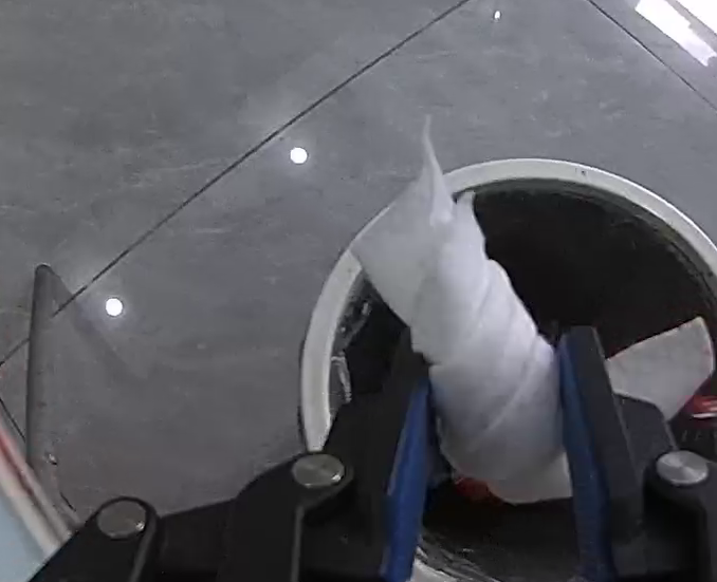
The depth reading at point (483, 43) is 683mm.
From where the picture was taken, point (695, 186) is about 635mm away.
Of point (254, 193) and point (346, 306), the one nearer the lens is point (346, 306).
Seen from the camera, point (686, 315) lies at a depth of 355mm.
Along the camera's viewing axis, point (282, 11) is 694mm out.
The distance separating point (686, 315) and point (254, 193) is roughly 422mm.
